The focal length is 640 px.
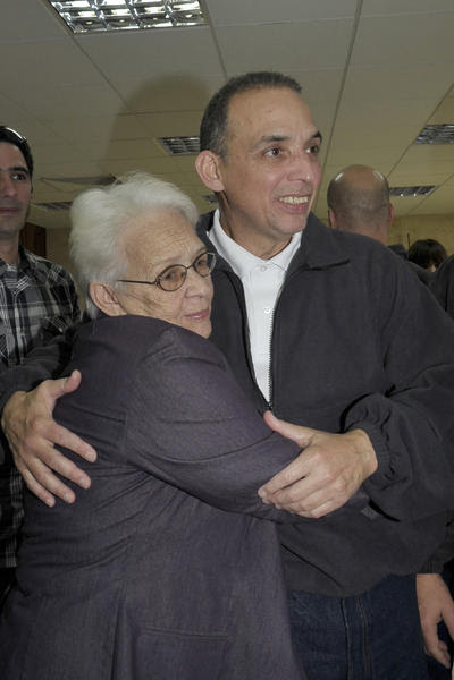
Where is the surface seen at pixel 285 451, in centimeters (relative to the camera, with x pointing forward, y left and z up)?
(115, -11, -20)

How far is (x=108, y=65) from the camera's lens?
507 centimetres

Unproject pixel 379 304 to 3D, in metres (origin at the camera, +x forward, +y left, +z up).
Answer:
(1.47, -0.35, 0.08)

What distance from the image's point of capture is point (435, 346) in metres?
1.43

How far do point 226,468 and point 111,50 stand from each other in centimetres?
451

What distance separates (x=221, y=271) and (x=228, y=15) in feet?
11.0

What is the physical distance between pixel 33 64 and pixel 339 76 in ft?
8.26

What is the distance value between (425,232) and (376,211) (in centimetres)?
1180

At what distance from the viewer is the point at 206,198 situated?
431 inches

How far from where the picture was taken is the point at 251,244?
167 centimetres

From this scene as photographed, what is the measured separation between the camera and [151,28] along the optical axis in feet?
14.8

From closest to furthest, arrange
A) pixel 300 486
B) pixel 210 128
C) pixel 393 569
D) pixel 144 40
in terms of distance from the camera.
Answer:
pixel 300 486 < pixel 393 569 < pixel 210 128 < pixel 144 40

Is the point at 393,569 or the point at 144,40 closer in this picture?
the point at 393,569

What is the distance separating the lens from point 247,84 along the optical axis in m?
1.67

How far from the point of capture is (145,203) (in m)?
1.40

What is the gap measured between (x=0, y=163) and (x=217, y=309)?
4.61 feet

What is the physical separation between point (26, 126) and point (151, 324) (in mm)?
6087

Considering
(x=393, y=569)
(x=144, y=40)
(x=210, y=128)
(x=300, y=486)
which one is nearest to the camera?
(x=300, y=486)

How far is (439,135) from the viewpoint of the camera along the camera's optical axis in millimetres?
7605

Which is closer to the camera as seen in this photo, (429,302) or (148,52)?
(429,302)

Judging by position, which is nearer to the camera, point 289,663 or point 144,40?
point 289,663

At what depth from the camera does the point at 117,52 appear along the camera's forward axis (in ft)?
15.9

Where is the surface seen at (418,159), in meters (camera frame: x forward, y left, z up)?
(8.64, -2.59, 2.45)
